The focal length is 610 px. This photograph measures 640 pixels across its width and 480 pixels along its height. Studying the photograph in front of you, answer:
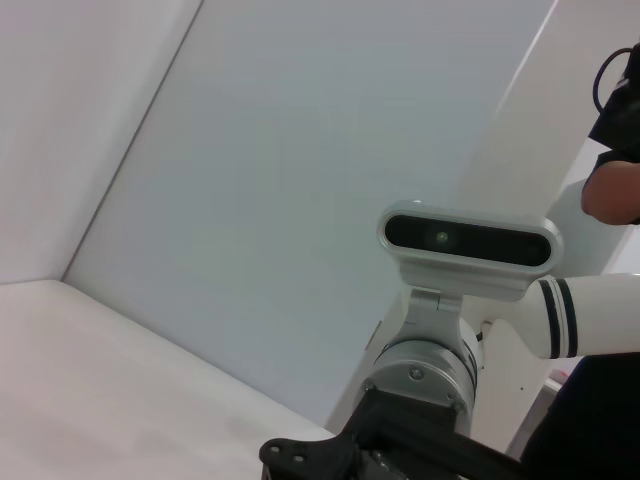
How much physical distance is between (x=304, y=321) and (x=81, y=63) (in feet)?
1.260

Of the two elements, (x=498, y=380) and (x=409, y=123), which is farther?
(x=498, y=380)

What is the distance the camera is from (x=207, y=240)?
0.770 meters

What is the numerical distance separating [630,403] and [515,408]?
2.882ft

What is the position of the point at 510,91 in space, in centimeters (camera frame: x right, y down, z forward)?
(23.5, -18.1, 73.4)

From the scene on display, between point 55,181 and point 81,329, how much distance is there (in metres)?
0.163

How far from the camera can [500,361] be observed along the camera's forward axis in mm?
1733

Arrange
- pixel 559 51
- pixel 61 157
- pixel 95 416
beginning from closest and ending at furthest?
pixel 95 416 < pixel 61 157 < pixel 559 51

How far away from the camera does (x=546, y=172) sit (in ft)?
5.418

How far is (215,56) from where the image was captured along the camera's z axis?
75.8cm

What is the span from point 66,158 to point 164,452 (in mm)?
337

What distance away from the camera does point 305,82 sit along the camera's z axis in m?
0.746

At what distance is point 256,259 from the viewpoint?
764 millimetres

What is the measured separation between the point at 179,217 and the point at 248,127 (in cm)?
14.4

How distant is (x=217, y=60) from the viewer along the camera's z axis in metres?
0.758

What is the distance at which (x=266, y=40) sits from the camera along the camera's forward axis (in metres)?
0.748

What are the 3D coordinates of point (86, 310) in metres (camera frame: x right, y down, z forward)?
(-0.271, 0.081, 0.731)

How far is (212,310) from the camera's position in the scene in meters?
0.772

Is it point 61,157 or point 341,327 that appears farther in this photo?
point 341,327

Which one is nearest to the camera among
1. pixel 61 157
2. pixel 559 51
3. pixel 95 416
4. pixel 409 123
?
pixel 95 416

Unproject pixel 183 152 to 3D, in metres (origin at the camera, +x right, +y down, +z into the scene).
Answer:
(-0.164, -0.114, 0.770)

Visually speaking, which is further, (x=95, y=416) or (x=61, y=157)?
(x=61, y=157)

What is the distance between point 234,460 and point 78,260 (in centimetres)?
37.0
